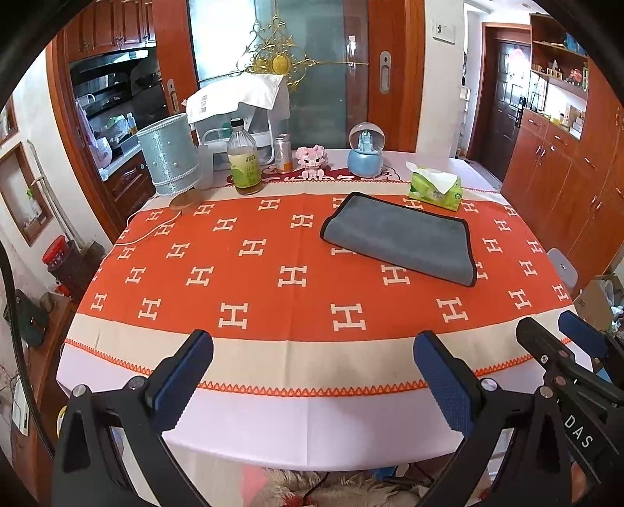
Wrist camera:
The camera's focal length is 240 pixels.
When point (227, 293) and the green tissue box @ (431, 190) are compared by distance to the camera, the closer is point (227, 293).
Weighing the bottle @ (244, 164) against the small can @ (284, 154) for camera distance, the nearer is the bottle.
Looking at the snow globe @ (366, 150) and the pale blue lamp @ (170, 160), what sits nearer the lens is the pale blue lamp.
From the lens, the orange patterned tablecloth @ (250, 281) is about 40 cm away.
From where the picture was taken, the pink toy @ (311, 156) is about 60 cm away.
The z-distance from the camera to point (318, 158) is 61 cm.
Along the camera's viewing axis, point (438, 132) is 72 cm out.
